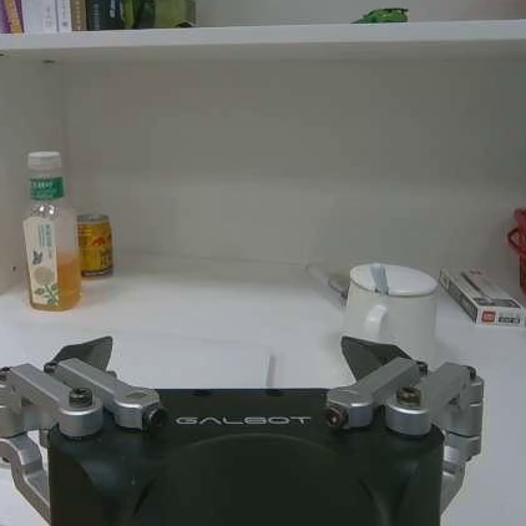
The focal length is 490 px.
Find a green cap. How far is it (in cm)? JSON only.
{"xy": [45, 161], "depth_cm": 60.8}
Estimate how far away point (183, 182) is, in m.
0.84
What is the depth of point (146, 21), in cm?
66.2
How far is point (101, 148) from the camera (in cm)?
85.2
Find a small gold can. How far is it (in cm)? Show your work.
Pixel: (95, 244)
Opposite edges: (93, 215), (98, 276)
Size in pixels = √((98 − 93)² + (276 − 215)²) = 61 px
Actual size ≈ 9.4 cm
Distance = focal length × actual size / size in pixels = 490 × 9.4 / 61 = 75.5 cm
